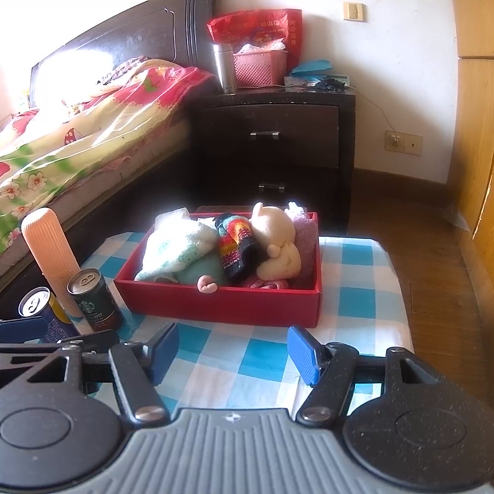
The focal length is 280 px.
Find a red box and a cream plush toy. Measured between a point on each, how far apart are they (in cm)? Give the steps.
Red box: at (231, 304), depth ≈ 34.7 cm
Cream plush toy: at (273, 228), depth ≈ 33.5 cm
Offset in the image plane ≈ 10.5 cm
Depth offset = 34.7 − 33.5 = 1.2 cm
Distance = √(offset in the image plane² + depth offset²) = √(10.5² + 1.2²) = 10.6 cm
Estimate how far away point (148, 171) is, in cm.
75.5
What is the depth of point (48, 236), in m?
0.317
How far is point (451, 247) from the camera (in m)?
0.794
